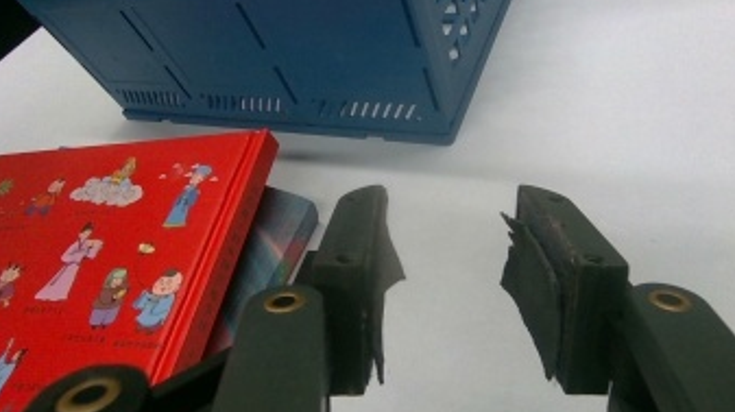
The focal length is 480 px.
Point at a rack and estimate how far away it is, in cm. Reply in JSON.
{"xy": [306, 29], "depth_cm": 20.9}
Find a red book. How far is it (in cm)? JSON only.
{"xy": [79, 247], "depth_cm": 19.5}
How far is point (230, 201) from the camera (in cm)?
19.1
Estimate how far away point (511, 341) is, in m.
0.171
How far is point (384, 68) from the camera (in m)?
0.212
